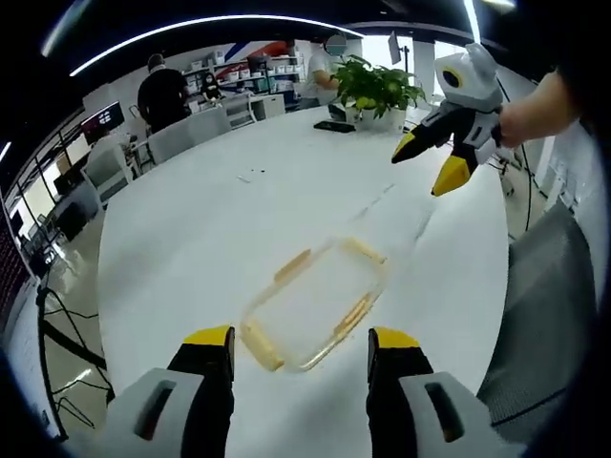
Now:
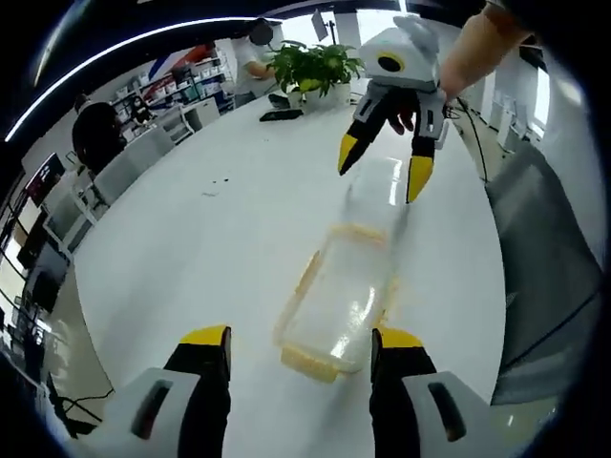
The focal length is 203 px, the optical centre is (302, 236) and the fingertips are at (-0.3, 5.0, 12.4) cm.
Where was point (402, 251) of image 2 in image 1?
[394, 278]
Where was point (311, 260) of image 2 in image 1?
[299, 255]
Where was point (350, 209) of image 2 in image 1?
[359, 227]
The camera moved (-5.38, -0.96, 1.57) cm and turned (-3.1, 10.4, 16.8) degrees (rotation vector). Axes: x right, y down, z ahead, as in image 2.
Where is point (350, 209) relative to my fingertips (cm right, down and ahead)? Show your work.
Same point in image 1: (359, 227)
Lens distortion: small
With the camera's turn undone = (359, 227) rotated by (3.1, -10.4, -16.8) degrees = (315, 206)
Shift in x = 315 − 350 = -35 px
Pixels from centre = 315 − 302 = 13 px
Depth = (focal length × move right − pixels from centre × move ahead) / shift = (203 × (-5.38) − 13 × 1.57) / (-35) = (-1092.14 − 20.41) / (-35) = -1112.55 / (-35) = 31.8 cm
Right of the camera ≈ 7.8 cm
Down from the camera ≈ -4.4 cm
From the fingertips = (right, down, depth) − fingertips = (7.8, -4.4, 31.8) − (-0.3, 5.0, 12.4) = (8.1, -9.4, 19.4) cm
Would the fingertips close on that exact spot? no
